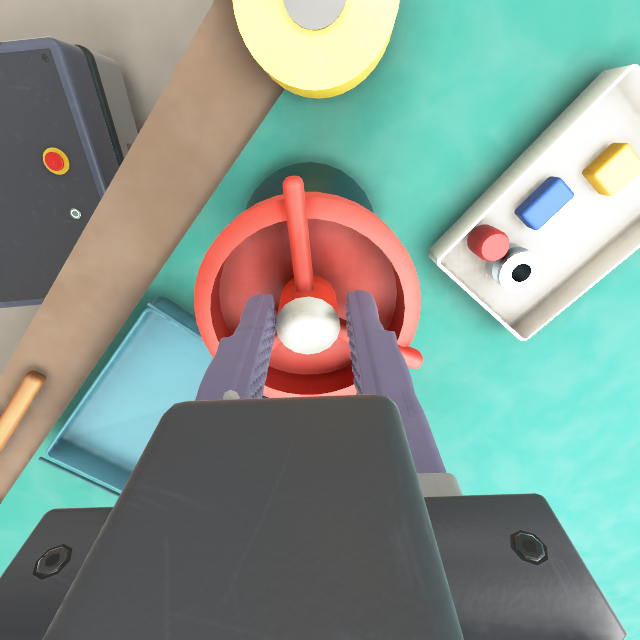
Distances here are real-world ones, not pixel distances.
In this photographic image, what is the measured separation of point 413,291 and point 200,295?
0.09m

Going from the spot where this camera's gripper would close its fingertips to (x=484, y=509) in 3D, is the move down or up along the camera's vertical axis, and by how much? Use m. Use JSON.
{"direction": "down", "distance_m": 0.034}

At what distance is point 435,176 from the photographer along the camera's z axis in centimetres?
30.8

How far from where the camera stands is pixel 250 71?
0.28m

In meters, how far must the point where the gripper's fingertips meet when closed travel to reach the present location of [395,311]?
0.05

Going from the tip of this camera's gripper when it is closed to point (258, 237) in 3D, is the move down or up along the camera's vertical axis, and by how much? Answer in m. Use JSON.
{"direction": "up", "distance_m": 0.033}

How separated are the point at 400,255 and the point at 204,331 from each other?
95 mm

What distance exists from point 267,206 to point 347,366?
96 millimetres

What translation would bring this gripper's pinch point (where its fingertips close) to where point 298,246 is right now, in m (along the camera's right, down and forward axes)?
(-0.005, -0.025, -0.015)

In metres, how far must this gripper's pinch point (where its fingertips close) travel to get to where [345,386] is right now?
0.05

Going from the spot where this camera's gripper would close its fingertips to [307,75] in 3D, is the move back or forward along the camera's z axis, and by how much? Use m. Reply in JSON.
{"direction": "forward", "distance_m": 0.080}

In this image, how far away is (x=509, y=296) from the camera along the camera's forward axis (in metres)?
0.35

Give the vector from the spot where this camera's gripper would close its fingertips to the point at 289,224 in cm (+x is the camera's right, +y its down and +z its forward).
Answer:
(-0.8, -3.3, -1.8)

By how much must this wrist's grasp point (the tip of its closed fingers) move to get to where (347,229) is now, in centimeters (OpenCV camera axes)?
(1.7, -3.7, 0.5)

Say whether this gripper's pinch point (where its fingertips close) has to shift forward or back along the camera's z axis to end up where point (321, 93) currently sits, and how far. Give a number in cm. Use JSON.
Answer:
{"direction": "forward", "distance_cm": 9.4}

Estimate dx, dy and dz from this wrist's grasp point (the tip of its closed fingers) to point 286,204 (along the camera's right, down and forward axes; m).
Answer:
(-0.009, -0.040, -0.021)

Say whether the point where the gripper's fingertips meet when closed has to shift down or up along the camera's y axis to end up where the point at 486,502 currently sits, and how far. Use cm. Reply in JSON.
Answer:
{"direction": "down", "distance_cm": 3.3}

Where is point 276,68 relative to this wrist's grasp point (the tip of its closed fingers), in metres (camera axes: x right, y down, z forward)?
(-0.024, -0.160, 0.080)

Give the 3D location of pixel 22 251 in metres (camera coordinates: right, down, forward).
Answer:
(-0.627, -0.144, 0.799)

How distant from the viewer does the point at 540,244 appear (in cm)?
33.1
